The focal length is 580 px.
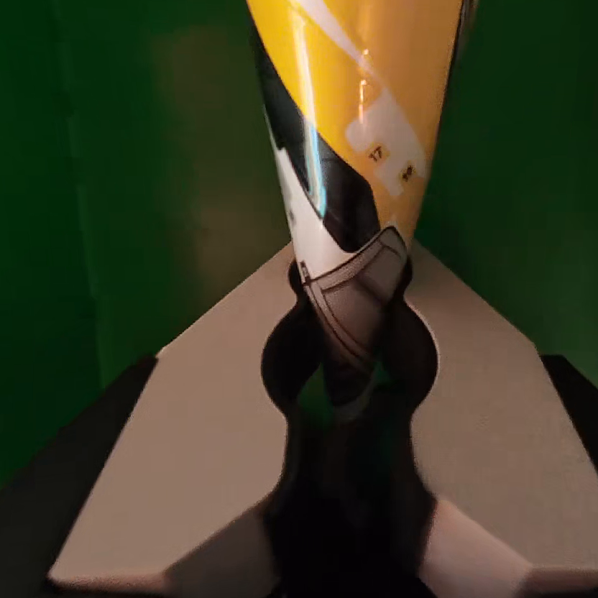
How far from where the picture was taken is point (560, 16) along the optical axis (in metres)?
0.164

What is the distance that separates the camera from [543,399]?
8.4cm

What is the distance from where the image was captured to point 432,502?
7.0 centimetres

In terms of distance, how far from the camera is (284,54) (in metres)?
0.082

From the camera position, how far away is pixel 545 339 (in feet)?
0.543

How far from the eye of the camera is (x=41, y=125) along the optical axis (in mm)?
192

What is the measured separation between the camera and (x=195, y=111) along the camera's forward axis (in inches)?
7.59
